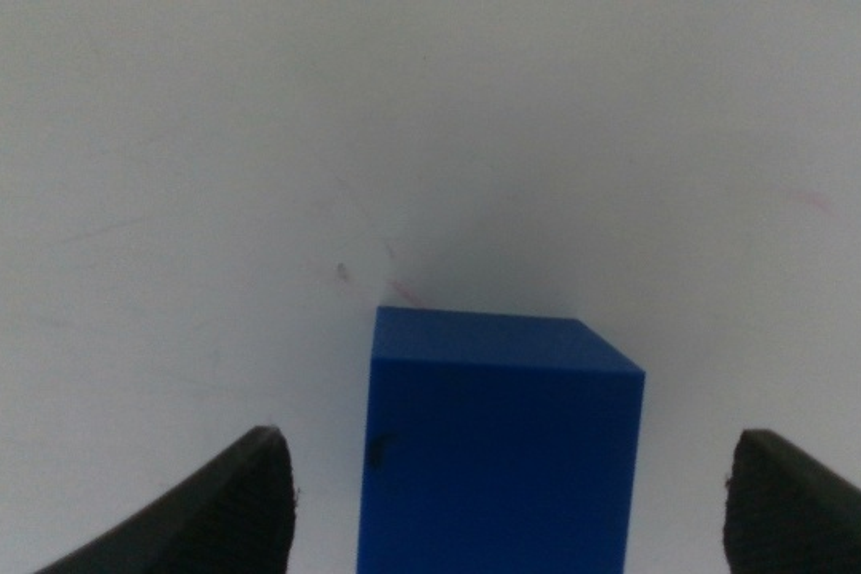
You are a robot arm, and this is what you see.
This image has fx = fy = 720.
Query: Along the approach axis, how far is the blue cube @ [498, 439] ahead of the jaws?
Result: 0.009 m
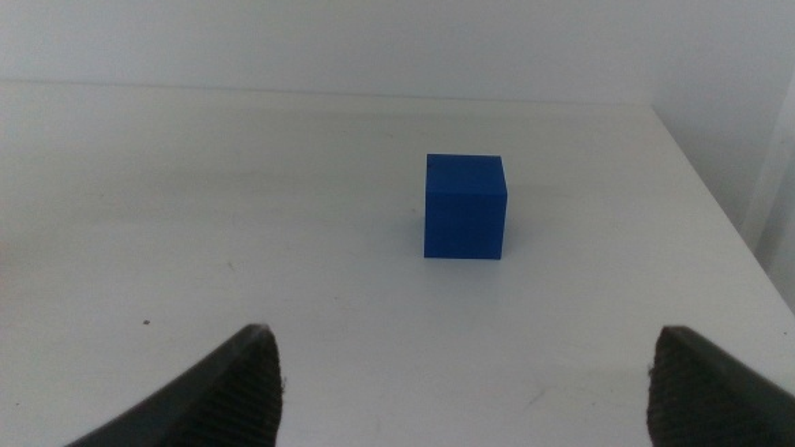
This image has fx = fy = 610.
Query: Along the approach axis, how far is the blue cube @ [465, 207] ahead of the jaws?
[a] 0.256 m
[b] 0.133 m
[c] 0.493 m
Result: [a] 0.256 m
